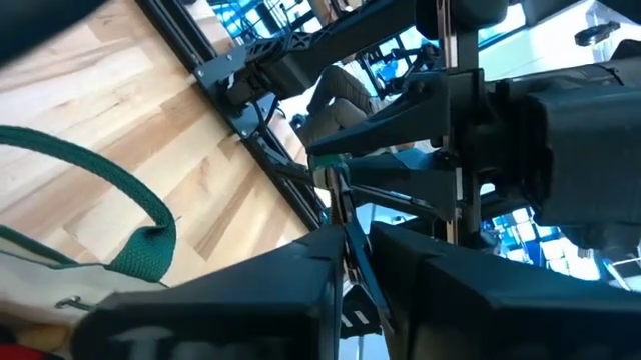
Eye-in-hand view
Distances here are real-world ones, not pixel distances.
> How far from point column 453, row 228 is point column 159, row 32? Roughly is fine.
19 in
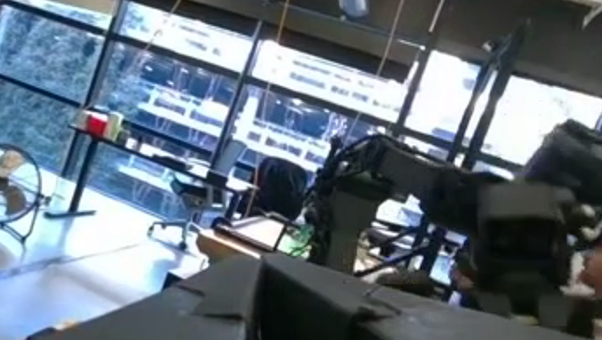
> How far from point column 237, row 83 is point column 518, row 90? Roughly is fine.
90 in
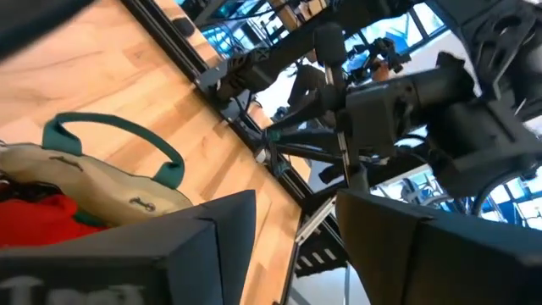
> How far from point column 141, row 60 is point column 217, row 241? Roughly is fine.
22 in
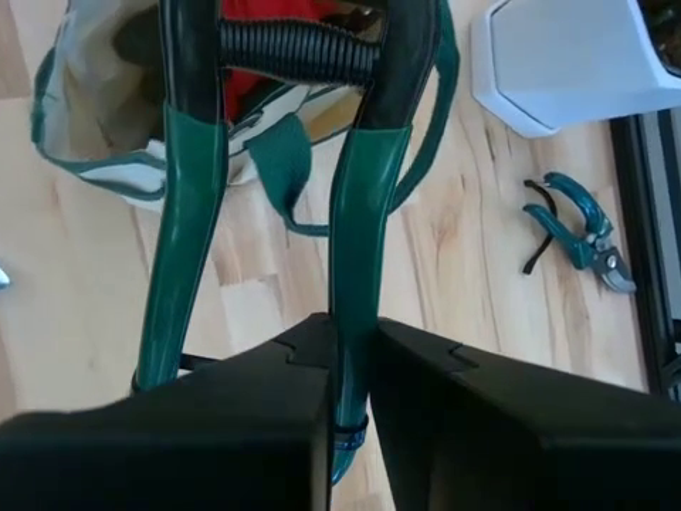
> How far from point column 163, row 293 is point column 661, row 88? Roughly is fine.
13 in
